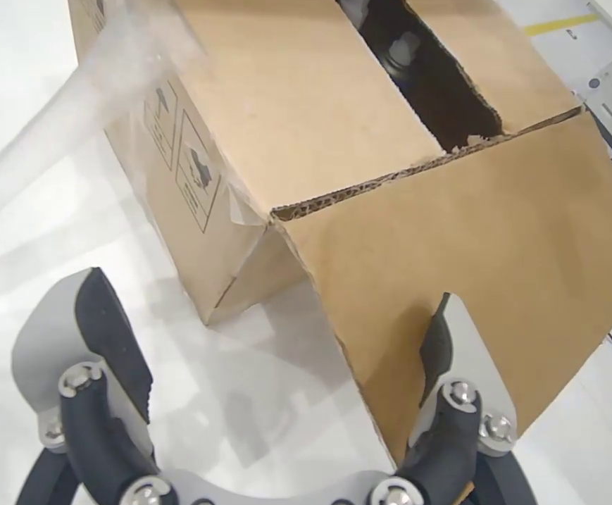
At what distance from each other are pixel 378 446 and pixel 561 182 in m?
0.226

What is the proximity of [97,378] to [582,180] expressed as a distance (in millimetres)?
284

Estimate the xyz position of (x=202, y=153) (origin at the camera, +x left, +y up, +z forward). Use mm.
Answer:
(41, 40, 134)

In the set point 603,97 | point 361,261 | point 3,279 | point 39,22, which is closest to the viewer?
point 361,261

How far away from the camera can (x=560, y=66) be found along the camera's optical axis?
265.1cm

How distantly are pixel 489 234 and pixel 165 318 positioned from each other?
212mm

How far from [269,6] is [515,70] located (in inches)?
7.17

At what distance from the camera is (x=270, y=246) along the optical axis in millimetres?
143

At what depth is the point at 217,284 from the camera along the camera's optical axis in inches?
7.15

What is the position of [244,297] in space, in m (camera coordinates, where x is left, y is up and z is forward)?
(0.040, -0.029, 0.217)

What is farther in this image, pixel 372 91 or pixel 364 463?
pixel 364 463

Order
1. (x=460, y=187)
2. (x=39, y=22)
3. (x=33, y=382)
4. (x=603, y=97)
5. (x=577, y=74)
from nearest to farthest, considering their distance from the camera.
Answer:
(x=33, y=382)
(x=460, y=187)
(x=39, y=22)
(x=603, y=97)
(x=577, y=74)

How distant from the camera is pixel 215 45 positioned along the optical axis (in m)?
0.142

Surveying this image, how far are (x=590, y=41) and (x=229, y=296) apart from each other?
458.3cm

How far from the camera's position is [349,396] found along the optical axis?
27.3 centimetres

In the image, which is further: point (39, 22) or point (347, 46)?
point (39, 22)

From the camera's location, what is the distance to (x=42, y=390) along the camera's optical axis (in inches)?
2.87

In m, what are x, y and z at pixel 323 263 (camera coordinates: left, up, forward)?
(-0.006, -0.004, 0.120)

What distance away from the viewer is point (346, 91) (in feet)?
0.543

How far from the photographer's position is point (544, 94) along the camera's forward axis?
0.250 metres

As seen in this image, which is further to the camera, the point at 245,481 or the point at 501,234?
the point at 245,481

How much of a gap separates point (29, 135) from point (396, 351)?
6.73 inches

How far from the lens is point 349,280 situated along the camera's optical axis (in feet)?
0.405
